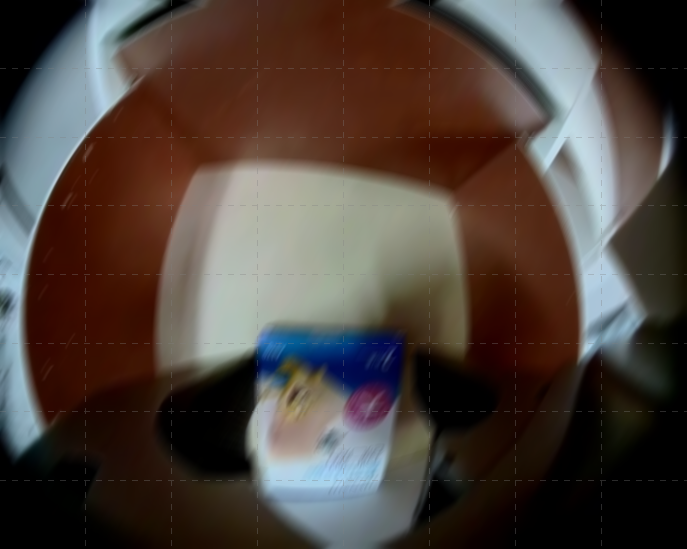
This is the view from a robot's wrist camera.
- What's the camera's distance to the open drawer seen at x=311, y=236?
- Roughly 12.3 centimetres from the viewpoint.
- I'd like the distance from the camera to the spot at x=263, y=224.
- 12.0 centimetres, roughly.
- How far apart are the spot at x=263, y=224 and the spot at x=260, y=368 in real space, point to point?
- About 10.6 centimetres, straight-line.
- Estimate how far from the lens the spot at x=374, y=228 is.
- Around 13.0 centimetres.
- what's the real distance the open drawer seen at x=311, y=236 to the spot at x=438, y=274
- The distance is about 11.2 centimetres.
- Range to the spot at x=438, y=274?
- Estimated at 13.0 centimetres.
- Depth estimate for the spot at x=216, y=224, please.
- 11.6 centimetres, roughly.
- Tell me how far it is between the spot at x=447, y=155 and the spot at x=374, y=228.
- Best guess: 8.6 centimetres.
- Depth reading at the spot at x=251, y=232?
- I'd estimate 11.8 centimetres.
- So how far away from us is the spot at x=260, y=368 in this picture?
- Approximately 9.3 centimetres.
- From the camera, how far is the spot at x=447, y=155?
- Its depth is about 9.7 centimetres.
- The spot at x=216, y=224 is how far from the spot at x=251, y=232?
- Roughly 3.7 centimetres in a straight line.
